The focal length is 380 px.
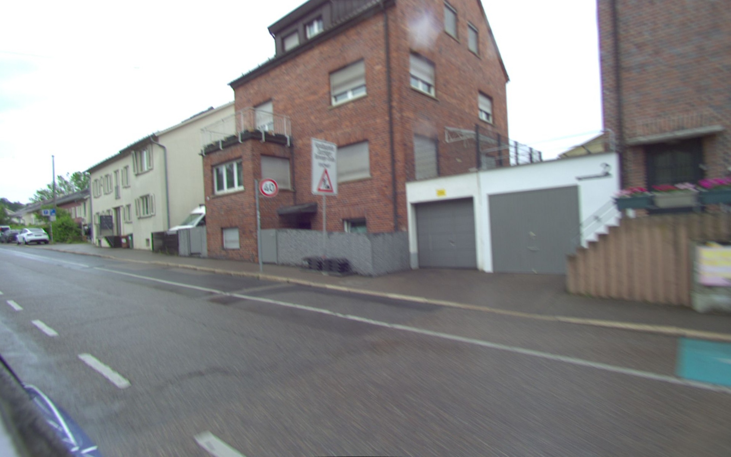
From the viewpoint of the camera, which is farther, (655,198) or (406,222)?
(406,222)

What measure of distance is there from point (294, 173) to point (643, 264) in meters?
12.5

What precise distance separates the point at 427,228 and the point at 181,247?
1283 cm

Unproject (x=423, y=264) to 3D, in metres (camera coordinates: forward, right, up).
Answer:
(12.53, 2.10, -1.20)

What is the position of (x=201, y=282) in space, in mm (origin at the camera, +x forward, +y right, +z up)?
(11268, -4711, -1579)

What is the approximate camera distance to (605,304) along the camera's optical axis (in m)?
6.97

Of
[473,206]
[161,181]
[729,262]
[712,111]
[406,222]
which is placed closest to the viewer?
[729,262]

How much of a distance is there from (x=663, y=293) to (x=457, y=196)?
5645mm

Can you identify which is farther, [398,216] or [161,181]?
[161,181]

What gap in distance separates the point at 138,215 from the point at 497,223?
22.2m

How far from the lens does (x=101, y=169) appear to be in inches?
1282

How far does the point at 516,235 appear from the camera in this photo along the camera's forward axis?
10.2 m

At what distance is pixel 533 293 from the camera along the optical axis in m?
7.91

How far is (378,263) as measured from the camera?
11.1 m

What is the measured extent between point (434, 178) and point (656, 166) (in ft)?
17.8

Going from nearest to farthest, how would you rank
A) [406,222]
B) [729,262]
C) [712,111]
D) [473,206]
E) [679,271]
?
1. [729,262]
2. [679,271]
3. [712,111]
4. [473,206]
5. [406,222]

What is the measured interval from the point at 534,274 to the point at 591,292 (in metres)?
2.53

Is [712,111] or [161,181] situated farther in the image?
[161,181]

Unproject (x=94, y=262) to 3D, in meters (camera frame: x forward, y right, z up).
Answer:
(17.87, -12.50, -1.64)

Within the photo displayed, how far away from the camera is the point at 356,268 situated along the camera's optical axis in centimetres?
1129

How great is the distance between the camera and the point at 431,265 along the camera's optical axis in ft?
40.2

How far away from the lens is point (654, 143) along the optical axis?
8.70m

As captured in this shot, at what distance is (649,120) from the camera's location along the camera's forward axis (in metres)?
8.60
